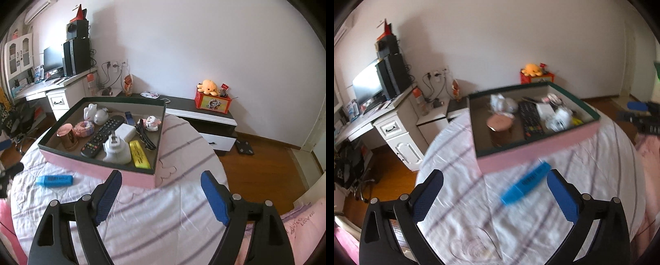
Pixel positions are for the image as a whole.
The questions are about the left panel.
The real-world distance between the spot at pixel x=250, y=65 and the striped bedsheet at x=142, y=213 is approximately 1.486m.
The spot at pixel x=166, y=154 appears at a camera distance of 0.263m.
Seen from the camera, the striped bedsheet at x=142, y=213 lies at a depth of 0.168m.
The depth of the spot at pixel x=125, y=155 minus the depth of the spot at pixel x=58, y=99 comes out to -0.568m.
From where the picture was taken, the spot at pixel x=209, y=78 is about 1.074m away.
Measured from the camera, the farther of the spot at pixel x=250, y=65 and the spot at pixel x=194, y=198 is the spot at pixel x=250, y=65.
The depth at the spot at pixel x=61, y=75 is 0.898m.
